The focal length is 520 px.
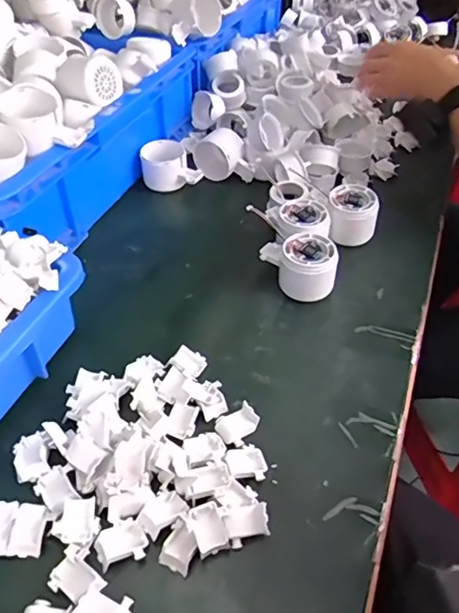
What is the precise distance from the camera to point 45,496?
0.39 meters

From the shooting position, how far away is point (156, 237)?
618mm

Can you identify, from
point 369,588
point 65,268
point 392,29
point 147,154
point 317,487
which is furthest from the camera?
point 392,29

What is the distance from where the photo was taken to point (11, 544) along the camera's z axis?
366 millimetres

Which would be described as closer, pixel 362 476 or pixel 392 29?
pixel 362 476

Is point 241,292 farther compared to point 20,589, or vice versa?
point 241,292

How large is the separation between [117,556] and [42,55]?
53.9cm

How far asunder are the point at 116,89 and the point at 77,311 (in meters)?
0.26

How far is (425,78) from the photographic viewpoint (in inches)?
27.53

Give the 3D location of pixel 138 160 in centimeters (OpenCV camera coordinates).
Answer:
(-11.9, -19.2, 67.8)

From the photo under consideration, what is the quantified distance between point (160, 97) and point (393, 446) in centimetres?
51.7

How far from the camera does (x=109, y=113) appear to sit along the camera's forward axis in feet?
1.89

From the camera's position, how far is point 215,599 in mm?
346

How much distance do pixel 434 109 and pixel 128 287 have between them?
41.0 cm

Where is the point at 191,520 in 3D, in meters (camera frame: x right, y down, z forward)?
(-0.026, 0.147, 0.364)

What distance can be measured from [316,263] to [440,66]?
15.11 inches

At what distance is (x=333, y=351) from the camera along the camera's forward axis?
0.49 metres

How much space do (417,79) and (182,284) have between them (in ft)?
1.51

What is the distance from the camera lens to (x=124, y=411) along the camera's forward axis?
0.44 meters

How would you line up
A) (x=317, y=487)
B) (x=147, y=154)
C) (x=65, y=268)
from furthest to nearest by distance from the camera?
1. (x=147, y=154)
2. (x=65, y=268)
3. (x=317, y=487)

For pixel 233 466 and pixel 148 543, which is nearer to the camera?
pixel 148 543

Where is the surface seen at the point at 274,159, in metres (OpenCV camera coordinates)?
(0.058, -0.189, 0.657)

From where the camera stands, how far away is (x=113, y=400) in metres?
0.43
